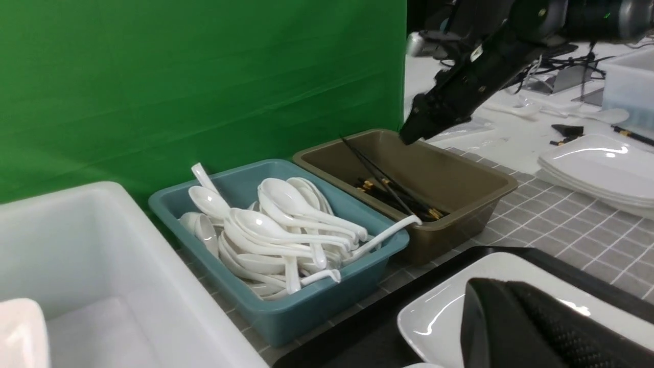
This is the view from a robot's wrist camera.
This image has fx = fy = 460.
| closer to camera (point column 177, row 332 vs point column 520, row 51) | point column 177, row 332 |
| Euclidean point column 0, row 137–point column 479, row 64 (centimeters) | 57.9 |
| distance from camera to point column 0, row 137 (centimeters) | 53.3 |
